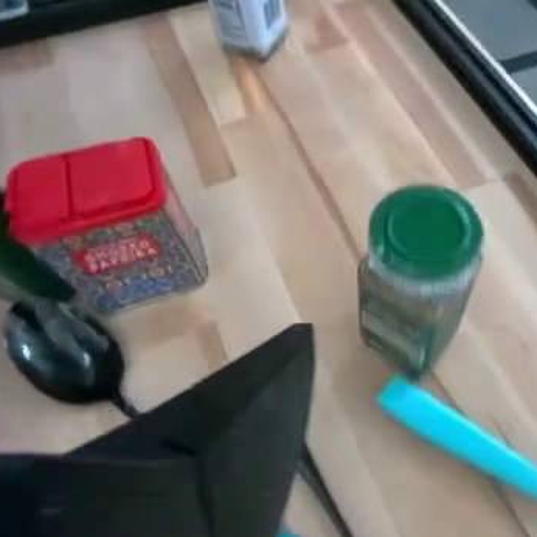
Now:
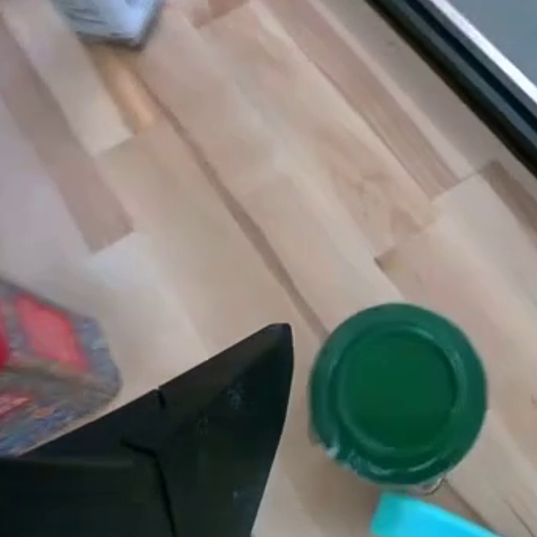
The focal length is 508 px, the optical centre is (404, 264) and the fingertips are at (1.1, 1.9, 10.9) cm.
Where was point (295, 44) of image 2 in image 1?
[378, 74]
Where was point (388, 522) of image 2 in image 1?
[393, 396]
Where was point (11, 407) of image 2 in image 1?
[145, 255]
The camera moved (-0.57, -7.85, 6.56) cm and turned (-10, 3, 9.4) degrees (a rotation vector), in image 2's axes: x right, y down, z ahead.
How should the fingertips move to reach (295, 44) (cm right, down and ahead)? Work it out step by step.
Match in image 1: (378, 74)
Lens distortion: small
Without the rotation = (378, 74) rotated by (10, -3, -9.4) degrees = (307, -26)
Parallax in y = -26 - 44 = -70 px
Pixels from centre = -26 - 264 = -290 px
Depth = (focal length × move down - pixels from centre × move ahead) / parallax = (508 × (-7.85) - (-290) × 6.56) / (-70) = (-3987.8 - (-1902.4)) / (-70) = -2085.4 / (-70) = 29.8 cm
Right of the camera ≈ -6.4 cm
Down from the camera ≈ -13.1 cm
Offset = (right, down, depth) - fingertips = (-6.4, -13.1, 29.8) - (1.1, 1.9, 10.9) = (-7.5, -15.0, 18.9) cm
If I closed now, would that point be between the fingertips? no
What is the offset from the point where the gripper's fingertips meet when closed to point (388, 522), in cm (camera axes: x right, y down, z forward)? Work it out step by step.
Match in image 1: (393, 396)
Lens distortion: small
Without the rotation = (393, 396) rotated by (10, -3, -9.4) degrees = (381, 307)
Parallax in y = 307 - 522 = -215 px
Pixels from centre = 307 - 264 = 43 px
Depth = (focal length × move down - pixels from centre × move ahead) / parallax = (508 × (-7.85) - 43 × 6.56) / (-215) = (-3987.8 - 282.08) / (-215) = -4269.88 / (-215) = 19.9 cm
Right of the camera = (x - centre x) × depth / focal length = (388 - 404) × 19.9 / 508 = -0.6 cm
Down from the camera = (y - centre y) × depth / focal length = (522 - 264) × 19.9 / 508 = 10.1 cm
Offset = (right, down, depth) - fingertips = (-0.6, 10.1, 19.9) - (1.1, 1.9, 10.9) = (-1.7, 8.2, 9.0) cm
If I closed now, would that point be between the fingertips? no
